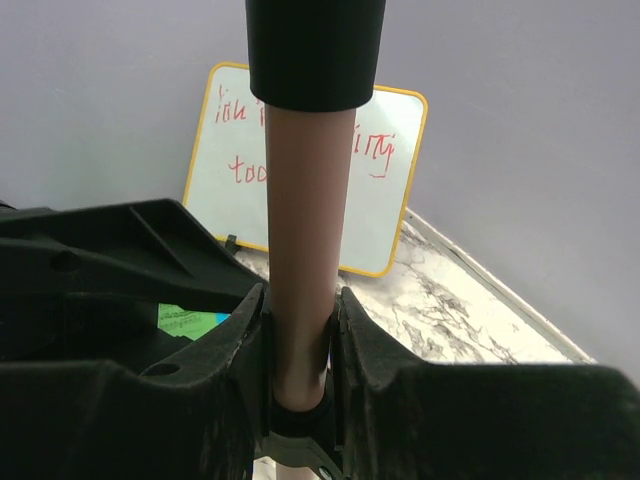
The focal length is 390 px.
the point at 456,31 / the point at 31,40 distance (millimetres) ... 603
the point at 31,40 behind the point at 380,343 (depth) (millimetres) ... 434
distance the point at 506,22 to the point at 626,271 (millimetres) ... 359
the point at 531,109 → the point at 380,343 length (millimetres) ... 552
